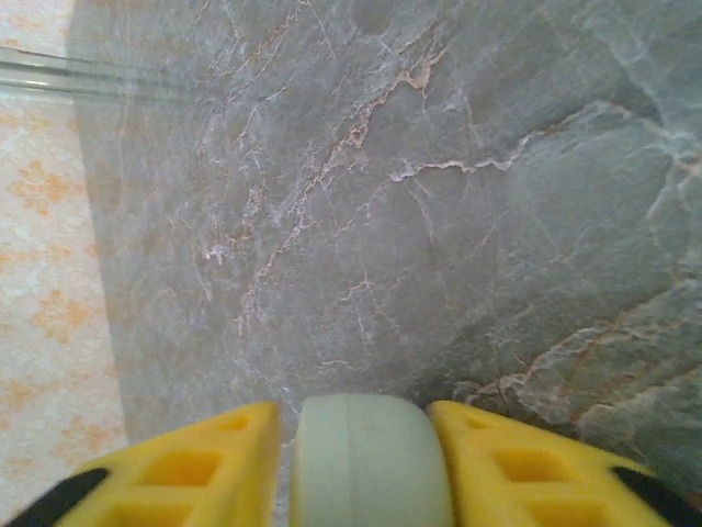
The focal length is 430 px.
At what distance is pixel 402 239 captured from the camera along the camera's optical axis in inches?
3.99

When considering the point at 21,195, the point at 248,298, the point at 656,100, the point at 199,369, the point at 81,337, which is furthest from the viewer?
the point at 81,337

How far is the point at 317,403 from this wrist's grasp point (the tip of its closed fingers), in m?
0.01

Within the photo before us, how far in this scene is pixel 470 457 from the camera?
68 mm

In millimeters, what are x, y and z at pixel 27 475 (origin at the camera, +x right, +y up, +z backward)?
(-344, -227, -447)

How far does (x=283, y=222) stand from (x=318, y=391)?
0.06 m

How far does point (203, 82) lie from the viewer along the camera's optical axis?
176 millimetres

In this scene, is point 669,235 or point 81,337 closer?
point 669,235

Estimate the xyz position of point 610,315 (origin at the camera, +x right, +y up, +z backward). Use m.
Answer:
(0.041, -0.009, -0.068)

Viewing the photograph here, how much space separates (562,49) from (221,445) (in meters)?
0.09

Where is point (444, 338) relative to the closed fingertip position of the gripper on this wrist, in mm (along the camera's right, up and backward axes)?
(19, 18, -2)

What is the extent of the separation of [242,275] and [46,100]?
1.504 ft

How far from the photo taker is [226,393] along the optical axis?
0.20 metres

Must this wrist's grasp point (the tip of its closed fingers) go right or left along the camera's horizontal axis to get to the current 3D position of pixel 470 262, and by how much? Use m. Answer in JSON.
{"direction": "right", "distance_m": 0.023}

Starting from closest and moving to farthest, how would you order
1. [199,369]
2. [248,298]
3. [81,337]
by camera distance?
[248,298] < [199,369] < [81,337]

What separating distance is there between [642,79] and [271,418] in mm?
84

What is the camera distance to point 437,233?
93 mm

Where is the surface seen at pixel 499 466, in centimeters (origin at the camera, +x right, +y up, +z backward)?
(2.2, -3.2, -6.6)

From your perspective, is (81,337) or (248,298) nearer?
(248,298)

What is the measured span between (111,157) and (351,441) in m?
0.33

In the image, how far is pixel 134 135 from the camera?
0.866 feet

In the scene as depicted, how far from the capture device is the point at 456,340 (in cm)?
9.3

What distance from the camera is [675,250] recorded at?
61 mm

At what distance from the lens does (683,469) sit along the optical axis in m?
0.06

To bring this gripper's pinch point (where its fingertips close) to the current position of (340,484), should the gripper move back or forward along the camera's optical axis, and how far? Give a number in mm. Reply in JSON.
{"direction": "back", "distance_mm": 27}

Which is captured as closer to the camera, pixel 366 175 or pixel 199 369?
pixel 366 175

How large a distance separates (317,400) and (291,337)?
64 mm
